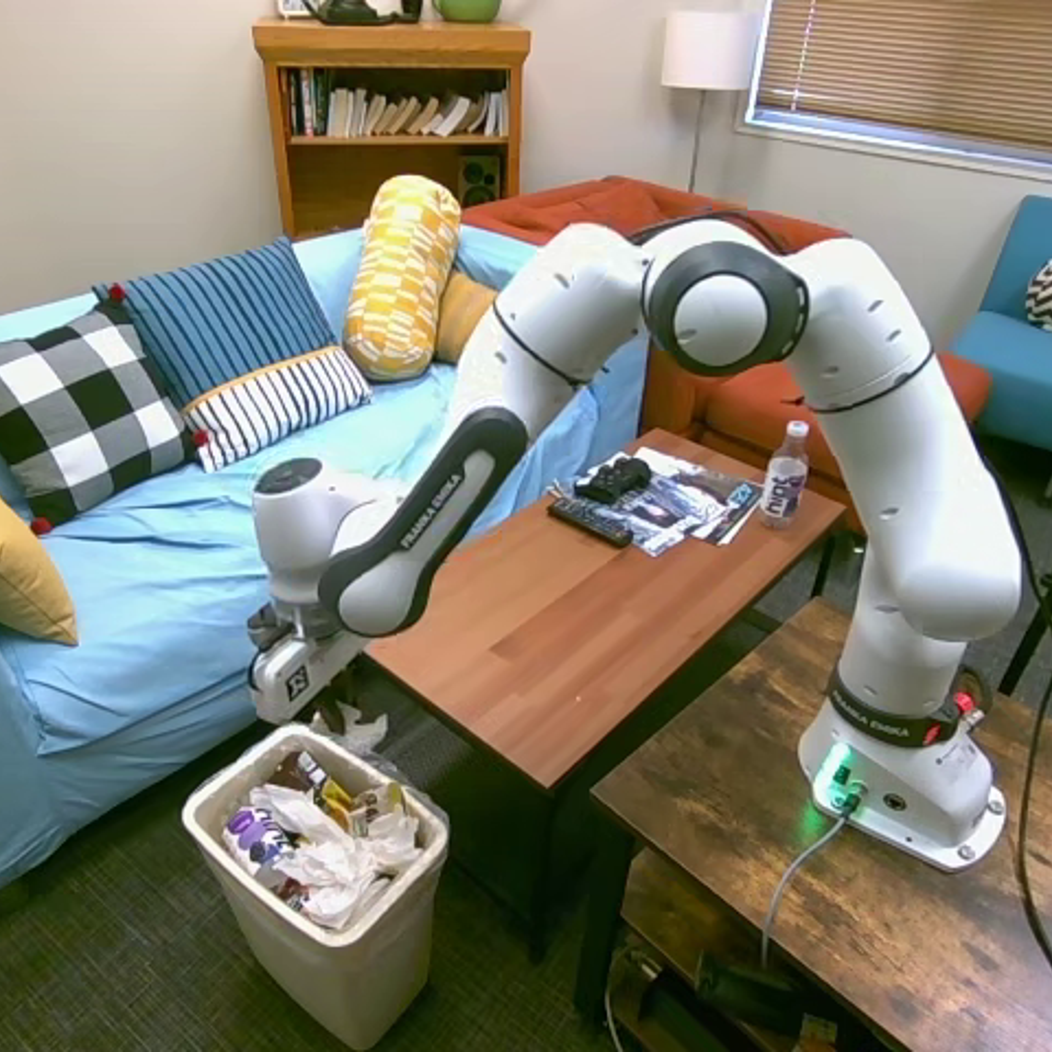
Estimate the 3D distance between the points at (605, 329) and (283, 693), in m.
0.490
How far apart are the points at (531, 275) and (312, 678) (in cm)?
48.4
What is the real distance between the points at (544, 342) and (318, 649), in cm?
42.5
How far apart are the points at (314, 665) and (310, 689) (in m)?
0.027
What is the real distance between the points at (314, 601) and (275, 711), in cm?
12.1
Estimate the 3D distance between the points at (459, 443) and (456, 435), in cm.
0.9
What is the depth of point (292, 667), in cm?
90.0
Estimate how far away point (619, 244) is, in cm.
71.9
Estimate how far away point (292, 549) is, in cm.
85.1
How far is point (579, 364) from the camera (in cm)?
74.4
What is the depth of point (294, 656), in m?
0.900
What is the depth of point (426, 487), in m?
0.752
